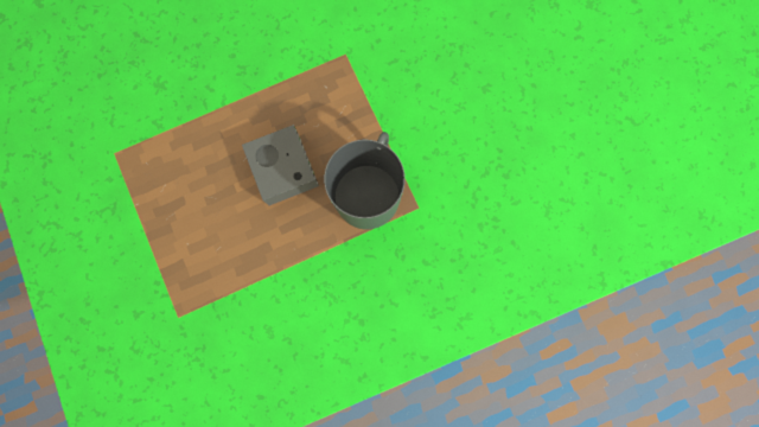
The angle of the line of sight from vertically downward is 9 degrees.
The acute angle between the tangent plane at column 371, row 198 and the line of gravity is 90 degrees.
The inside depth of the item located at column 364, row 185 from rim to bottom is 5 inches.
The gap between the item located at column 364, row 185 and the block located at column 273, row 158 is 1 inch.
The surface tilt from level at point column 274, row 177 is 0 degrees.
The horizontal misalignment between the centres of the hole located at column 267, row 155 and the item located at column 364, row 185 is 6 inches.
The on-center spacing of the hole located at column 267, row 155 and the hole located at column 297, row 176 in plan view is 2 inches.
